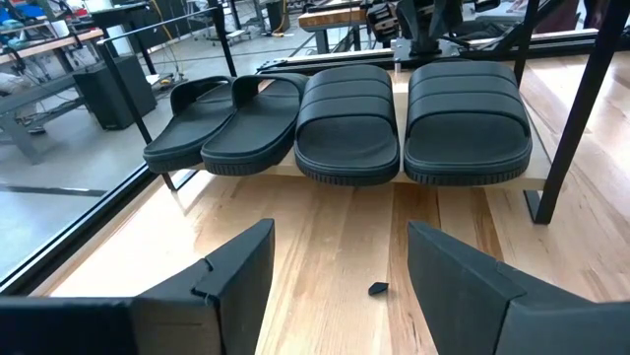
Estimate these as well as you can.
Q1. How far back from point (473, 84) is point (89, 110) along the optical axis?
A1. 137.0 in

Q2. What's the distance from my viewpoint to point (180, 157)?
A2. 12.9 in

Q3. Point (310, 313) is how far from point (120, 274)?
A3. 7.4 in

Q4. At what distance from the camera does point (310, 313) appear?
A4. 9.3 in

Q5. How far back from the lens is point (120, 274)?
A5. 11.6 in

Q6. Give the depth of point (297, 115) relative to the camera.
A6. 12.9 in

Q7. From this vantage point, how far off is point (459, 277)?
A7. 2.9 in

